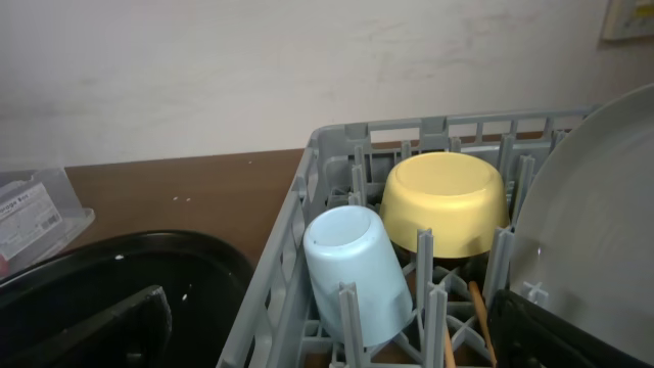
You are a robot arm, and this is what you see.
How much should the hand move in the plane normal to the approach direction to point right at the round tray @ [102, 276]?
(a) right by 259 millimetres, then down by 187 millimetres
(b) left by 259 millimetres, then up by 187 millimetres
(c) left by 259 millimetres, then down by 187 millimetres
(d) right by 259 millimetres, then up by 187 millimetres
(c)

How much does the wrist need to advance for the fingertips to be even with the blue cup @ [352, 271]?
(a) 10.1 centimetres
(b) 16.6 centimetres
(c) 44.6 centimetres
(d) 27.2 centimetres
(a)

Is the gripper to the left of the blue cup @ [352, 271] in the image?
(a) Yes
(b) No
(a)

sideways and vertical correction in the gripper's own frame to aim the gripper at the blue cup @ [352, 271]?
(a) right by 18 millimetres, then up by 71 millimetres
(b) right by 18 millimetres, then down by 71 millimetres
(b)

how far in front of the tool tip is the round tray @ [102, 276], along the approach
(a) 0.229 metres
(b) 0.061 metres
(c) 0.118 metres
(a)

